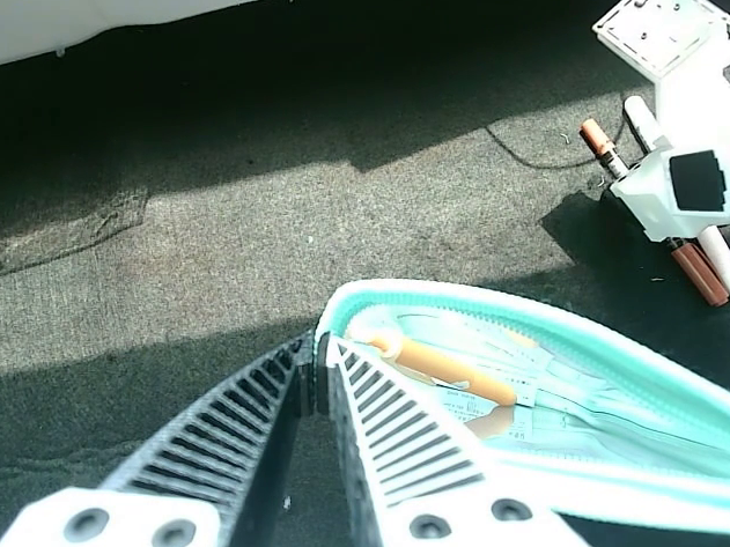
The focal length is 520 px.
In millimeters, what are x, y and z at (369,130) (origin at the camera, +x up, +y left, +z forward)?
(70, -2, 257)

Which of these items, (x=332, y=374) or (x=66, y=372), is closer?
(x=332, y=374)

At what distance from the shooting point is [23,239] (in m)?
0.260

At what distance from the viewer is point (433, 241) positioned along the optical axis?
0.262m

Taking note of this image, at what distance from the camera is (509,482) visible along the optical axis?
0.084m

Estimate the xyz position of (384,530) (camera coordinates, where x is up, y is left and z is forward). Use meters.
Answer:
(-0.036, -0.003, 0.075)

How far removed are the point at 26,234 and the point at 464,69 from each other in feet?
0.759

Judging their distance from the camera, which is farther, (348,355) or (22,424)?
(22,424)

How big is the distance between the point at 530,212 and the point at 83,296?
22.3 cm

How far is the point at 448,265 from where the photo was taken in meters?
0.263

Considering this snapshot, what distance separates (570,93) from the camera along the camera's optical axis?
0.836 ft

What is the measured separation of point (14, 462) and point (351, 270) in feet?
0.609

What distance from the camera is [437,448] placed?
96mm

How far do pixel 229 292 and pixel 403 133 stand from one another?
4.57 inches

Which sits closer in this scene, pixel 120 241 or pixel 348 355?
pixel 348 355

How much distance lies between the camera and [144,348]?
257 mm

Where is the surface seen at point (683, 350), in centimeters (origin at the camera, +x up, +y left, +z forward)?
(-3.8, -15.7, 26.4)

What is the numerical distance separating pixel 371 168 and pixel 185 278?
107 millimetres

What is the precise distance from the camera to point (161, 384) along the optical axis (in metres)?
0.255

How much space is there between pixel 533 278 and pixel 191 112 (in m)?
0.187

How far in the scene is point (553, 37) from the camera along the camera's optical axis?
0.254 m
